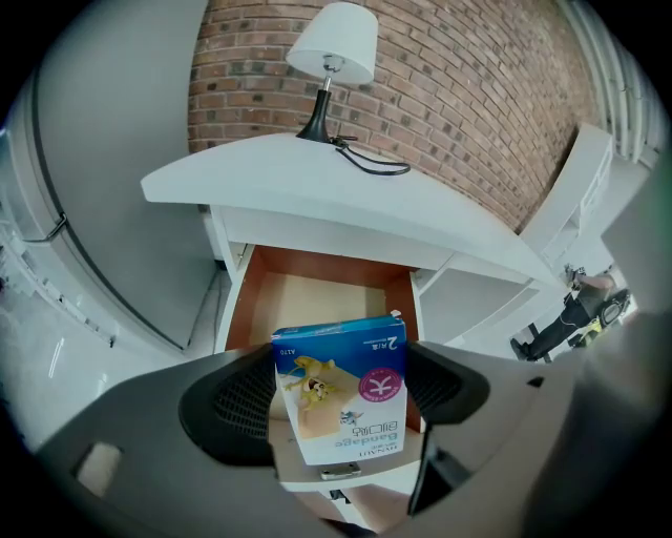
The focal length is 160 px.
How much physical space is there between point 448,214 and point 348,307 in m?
0.25

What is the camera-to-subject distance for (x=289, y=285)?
320 millimetres

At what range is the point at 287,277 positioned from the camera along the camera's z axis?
0.33 metres

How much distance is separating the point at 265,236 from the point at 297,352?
0.13 meters

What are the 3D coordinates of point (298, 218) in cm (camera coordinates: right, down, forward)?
(-4.0, -5.0, 15.2)

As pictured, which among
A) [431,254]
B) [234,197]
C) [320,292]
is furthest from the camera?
[320,292]

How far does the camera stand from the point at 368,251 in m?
0.19

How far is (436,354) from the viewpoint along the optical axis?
58 millimetres

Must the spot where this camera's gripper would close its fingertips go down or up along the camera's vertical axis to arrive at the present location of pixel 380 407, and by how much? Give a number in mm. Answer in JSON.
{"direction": "down", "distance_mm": 34}

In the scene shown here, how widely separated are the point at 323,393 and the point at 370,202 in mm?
128

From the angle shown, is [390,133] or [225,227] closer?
[225,227]

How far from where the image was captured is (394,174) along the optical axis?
0.17 m

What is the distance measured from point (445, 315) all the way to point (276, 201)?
805 millimetres

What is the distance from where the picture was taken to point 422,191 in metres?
0.21

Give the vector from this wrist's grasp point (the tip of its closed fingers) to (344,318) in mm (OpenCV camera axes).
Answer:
(5, 52, 207)

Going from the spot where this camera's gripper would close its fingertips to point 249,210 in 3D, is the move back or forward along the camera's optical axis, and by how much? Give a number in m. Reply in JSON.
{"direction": "forward", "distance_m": 0.031}

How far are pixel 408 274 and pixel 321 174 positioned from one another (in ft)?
0.78

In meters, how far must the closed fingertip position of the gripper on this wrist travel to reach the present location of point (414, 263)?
0.16

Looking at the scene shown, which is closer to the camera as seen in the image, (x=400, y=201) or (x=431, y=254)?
(x=400, y=201)

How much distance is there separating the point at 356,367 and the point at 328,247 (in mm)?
131

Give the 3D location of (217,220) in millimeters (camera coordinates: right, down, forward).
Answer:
(-129, -51, 142)

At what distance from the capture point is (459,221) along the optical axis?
6.55 inches

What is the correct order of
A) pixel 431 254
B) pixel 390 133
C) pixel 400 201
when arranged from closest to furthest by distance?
1. pixel 400 201
2. pixel 431 254
3. pixel 390 133

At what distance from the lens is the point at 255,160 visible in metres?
0.12

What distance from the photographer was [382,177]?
193mm

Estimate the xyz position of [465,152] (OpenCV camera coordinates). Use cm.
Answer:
(60.7, -55.0, 53.9)

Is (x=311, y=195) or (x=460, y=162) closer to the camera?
(x=311, y=195)
